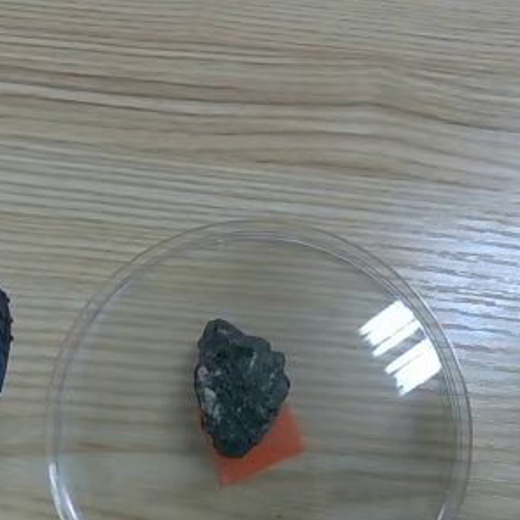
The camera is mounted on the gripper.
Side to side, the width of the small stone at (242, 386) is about 2 centimeters.
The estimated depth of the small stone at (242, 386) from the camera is 14 centimeters.
